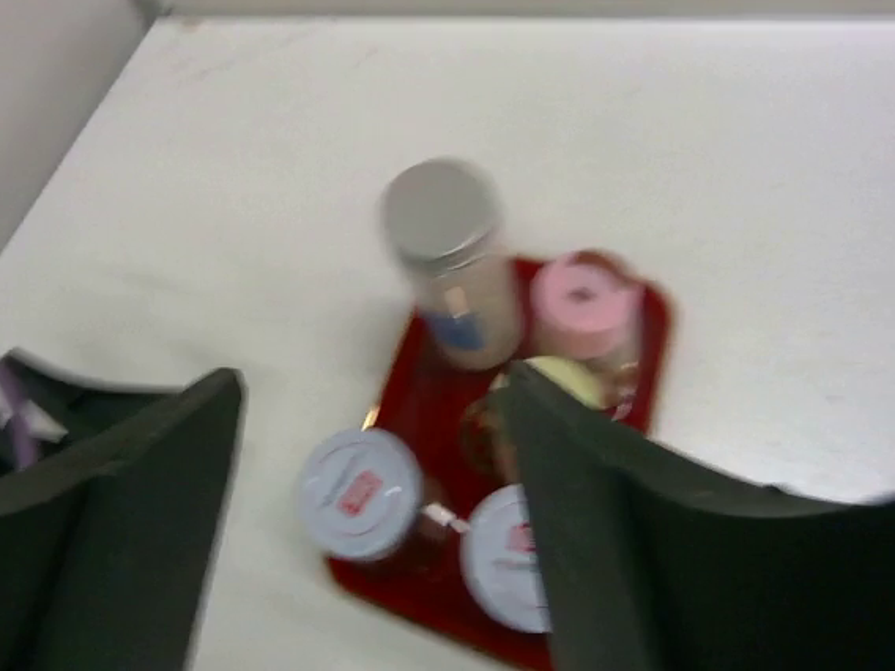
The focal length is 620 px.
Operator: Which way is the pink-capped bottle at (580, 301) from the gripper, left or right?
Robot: Right.
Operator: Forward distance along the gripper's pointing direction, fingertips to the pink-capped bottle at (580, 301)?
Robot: 112 millimetres.
